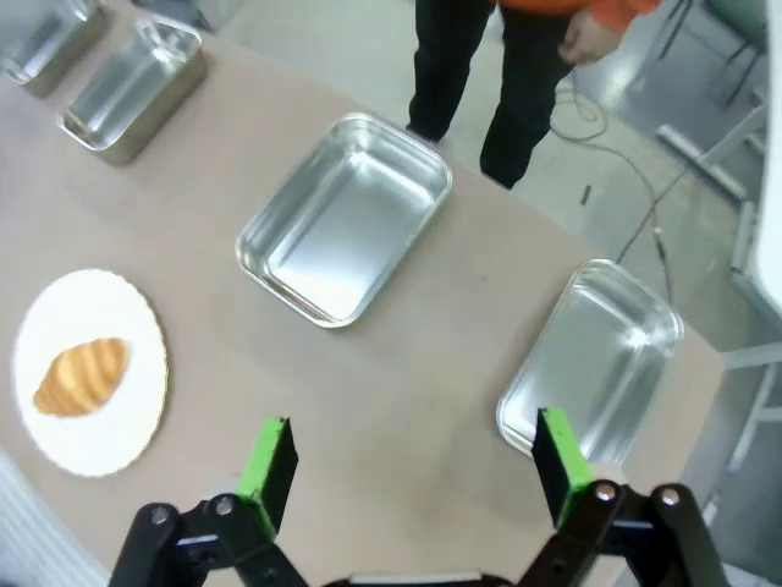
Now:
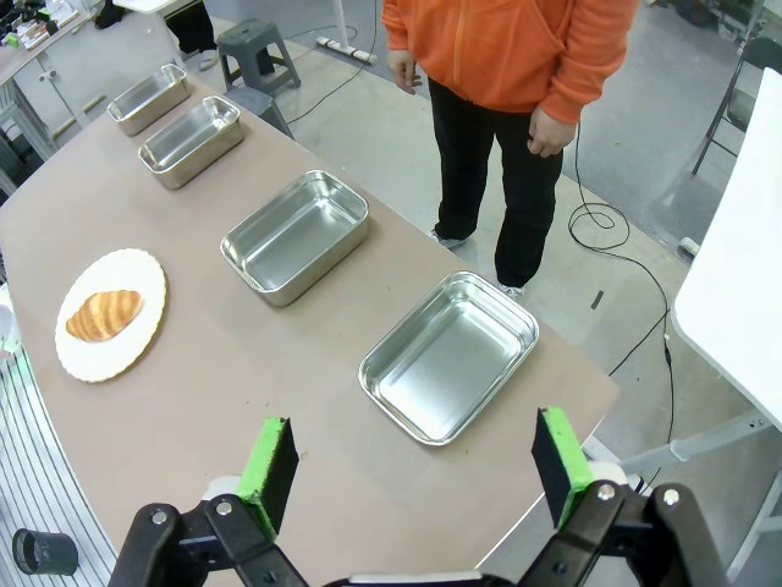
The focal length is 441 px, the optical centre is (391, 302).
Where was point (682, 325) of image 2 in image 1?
[765, 282]
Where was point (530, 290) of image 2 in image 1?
[516, 190]
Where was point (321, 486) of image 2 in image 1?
[456, 546]
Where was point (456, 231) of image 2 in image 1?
[432, 132]
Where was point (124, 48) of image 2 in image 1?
out of view
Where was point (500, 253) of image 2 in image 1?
[488, 157]
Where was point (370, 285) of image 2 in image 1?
[458, 277]
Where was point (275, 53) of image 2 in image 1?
out of view
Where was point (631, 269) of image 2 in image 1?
[613, 161]
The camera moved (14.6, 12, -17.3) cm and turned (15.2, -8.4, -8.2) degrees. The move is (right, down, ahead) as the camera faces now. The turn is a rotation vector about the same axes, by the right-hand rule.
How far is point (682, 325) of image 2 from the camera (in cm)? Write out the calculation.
In image 1: (765, 282)
Lens distortion: too large to triangulate
Estimated depth ≈ 51.3 cm
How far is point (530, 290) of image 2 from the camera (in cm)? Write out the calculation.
In image 1: (516, 190)
Lens distortion: small
Corrected for the turn = (516, 190) rotated by (-15.2, 8.4, 8.2) degrees = (592, 330)
Shift in x = 592 - 530 = 62 px
Pixels from centre = 592 - 391 = 201 px
Depth = (focal length · move right - pixels from centre · move ahead) / shift = (441 · 14.6 - 201 · (-17.3)) / 62 = (6438.6 - (-3477.3)) / 62 = 9915.9 / 62 = 159.9 cm
